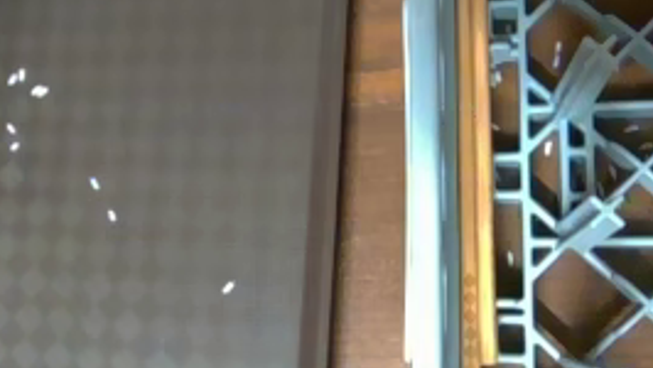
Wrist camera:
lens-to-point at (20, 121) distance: 39 centimeters.
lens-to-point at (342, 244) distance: 36 centimeters.
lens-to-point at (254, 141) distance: 37 centimeters.
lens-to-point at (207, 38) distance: 39 centimeters.
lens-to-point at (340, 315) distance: 35 centimeters.
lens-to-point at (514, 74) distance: 36 centimeters.
